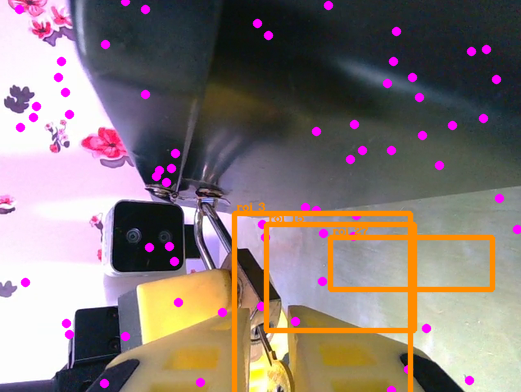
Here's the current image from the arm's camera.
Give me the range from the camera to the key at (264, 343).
0.108 m.
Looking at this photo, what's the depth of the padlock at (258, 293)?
0.096 m.
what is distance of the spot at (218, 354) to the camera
0.067 m.
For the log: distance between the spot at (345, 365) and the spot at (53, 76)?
0.791 m.
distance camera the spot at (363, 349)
0.069 m.
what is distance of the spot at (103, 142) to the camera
0.674 m.
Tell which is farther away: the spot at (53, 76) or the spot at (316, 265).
The spot at (53, 76).
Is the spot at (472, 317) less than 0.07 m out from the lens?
No.
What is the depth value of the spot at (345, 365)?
0.062 m.
